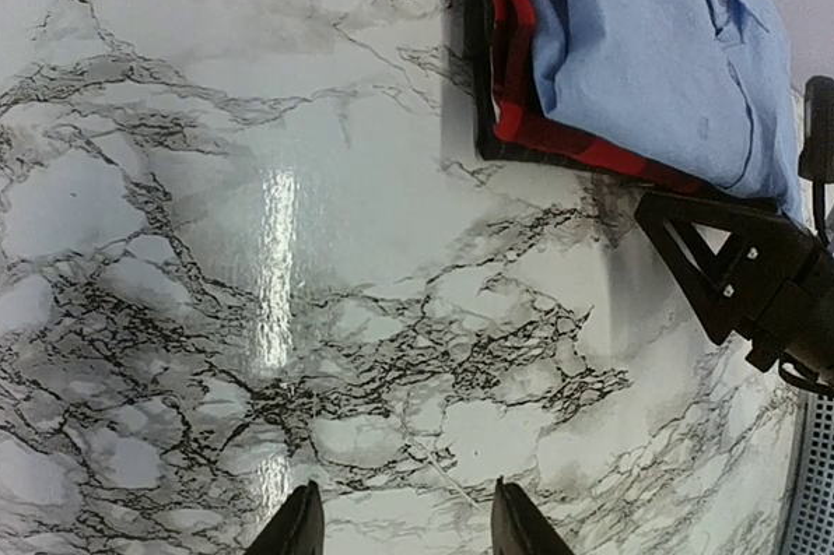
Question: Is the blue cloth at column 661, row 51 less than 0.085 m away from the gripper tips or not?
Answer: nope

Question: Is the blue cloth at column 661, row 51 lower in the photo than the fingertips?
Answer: nope

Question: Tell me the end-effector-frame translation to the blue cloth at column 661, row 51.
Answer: 0.107 m to the right, 0.099 m up, 0.125 m forward

